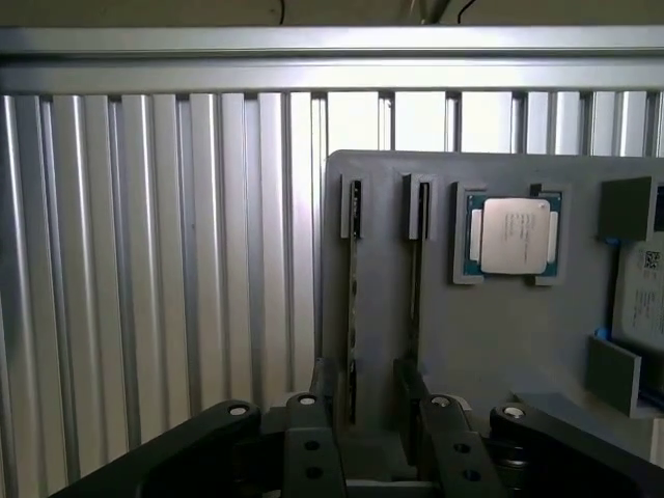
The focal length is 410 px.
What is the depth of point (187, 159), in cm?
24.5
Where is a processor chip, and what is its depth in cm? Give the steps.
Location: (515, 223)
Edges: (514, 274), (516, 198)
Span in pixels = sqrt((516 - 514)**2 + (274 - 198)**2) = 76 px
Physical span ~ 4.2 cm
Distance = focal length * physical span / span in pixels = 410 * 4.2 / 76 = 22.7 cm
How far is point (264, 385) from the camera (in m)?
0.254
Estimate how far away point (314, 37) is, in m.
0.236
